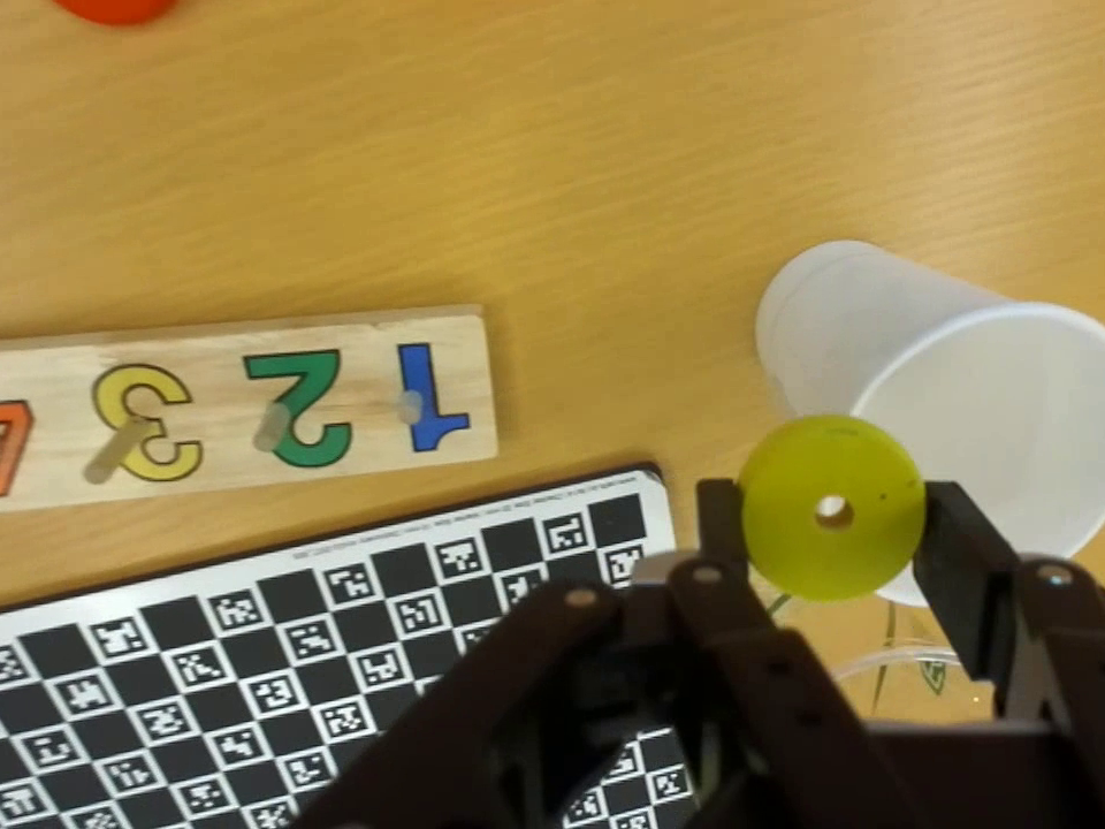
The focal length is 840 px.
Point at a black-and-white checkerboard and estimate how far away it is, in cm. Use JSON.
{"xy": [165, 700], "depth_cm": 31.2}
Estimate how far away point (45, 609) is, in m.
0.29
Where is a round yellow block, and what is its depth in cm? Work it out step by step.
Location: (830, 476)
Edges: (827, 415), (839, 599)
Span in pixels = sqrt((839 - 827)**2 + (599 - 415)**2) = 184 px
Physical span ~ 3.6 cm
Depth = focal length * physical span / span in pixels = 840 * 3.6 / 184 = 16.4 cm
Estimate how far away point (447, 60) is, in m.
0.24
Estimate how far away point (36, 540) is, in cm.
28.4
